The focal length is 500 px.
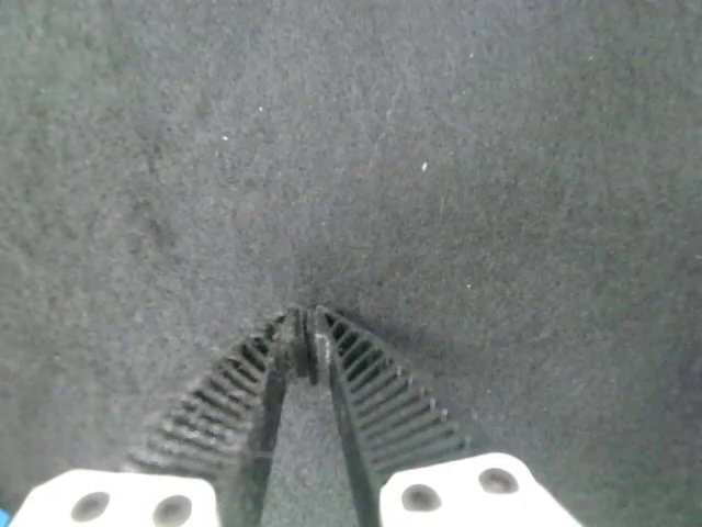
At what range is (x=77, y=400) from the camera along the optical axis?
0.130m

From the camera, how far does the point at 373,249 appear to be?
0.122 metres

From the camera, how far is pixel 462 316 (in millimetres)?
123

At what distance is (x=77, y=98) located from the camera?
121 millimetres

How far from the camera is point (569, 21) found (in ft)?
0.373

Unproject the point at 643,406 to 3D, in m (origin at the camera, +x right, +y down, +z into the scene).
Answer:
(0.074, 0.037, 0.124)

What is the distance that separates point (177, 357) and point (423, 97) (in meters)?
0.089

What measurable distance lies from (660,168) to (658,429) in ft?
0.211

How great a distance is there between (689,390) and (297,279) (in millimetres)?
100

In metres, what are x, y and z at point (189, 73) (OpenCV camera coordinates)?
(-0.037, -0.044, 0.119)

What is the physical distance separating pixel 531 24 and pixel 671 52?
0.107 ft

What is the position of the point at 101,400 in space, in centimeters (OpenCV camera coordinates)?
(-6.3, 3.7, 13.0)

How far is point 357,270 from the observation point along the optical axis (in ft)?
0.404

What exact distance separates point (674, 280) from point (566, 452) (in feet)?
0.163

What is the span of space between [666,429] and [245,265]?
0.113 m

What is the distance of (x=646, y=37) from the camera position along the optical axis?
4.46 inches

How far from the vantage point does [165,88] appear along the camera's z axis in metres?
0.120

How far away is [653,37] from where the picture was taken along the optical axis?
0.372ft
